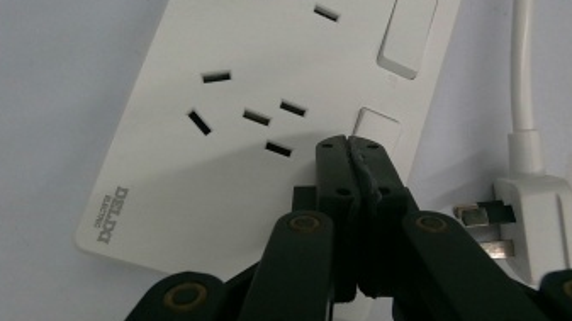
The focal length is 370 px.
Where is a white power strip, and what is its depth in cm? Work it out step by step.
Position in the image: (294, 58)
Edges: (145, 66), (414, 147)
Apparent span = √((414 - 145)² + (147 - 66)²) = 281 px
Real span ≈ 8.2 cm
Distance from the camera = focal length · real span / apparent span = 370 · 8.2 / 281 = 10.8 cm
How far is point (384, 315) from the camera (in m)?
0.138
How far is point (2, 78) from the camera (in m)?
0.112
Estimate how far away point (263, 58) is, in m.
0.106
